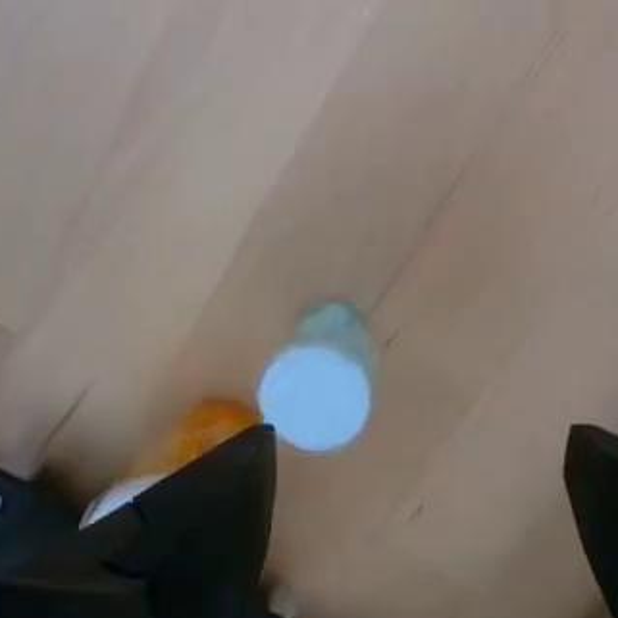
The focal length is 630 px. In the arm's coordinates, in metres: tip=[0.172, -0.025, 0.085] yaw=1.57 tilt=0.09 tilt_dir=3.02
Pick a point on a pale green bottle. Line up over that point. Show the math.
Pale green bottle: pixel (316, 386)
Going straight down, the gripper lands at: (389, 332)
Error right in the picture ≈ -0.020 m
Error up in the picture ≈ 0.000 m
Picture right, in the arm's axes = (cos(yaw), sin(yaw)) = (cos(1.57), sin(1.57)) = (0.001, 1.000)
Picture up, in the arm's axes = (-sin(yaw), cos(yaw)) = (-1.000, 0.001)
Move = error right × picture right + error up × picture up = -0.020 × (0.001, 1.000) + 0.000 × (-1.000, 0.001) = (0.000, -0.020) m
Target = tip + move = (0.172, -0.025) + (0.000, -0.020) = (0.172, -0.045) m
Distance to move = √(0.000² + (-0.020)²) = 0.02000 m
Lined up to begin with (within 0.02 m)? 0.02000 ≥ 0.02, so no
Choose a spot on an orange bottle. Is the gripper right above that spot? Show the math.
Orange bottle: pixel (203, 428)
Going straight down, the gripper lands at: (389, 332)
Error right in the picture ≈ -0.060 m
Error up in the picture ≈ -0.029 m
Picture right, in the arm's axes = (cos(yaw), sin(yaw)) = (cos(1.57), sin(1.57)) = (0.001, 1.000)
Picture up, in the arm's axes = (-sin(yaw), cos(yaw)) = (-1.000, 0.001)
Move = error right × picture right + error up × picture up = -0.060 × (0.001, 1.000) + (-0.029) × (-1.000, 0.001) = (0.029, -0.060) m
Target = tip + move = (0.172, -0.025) + (0.029, -0.060) = (0.201, -0.085) m
Distance to move = √(0.029² + (-0.060)²) = 0.067 m
Lined up (within 0.02 m)? 0.067 ≥ 0.02, so no
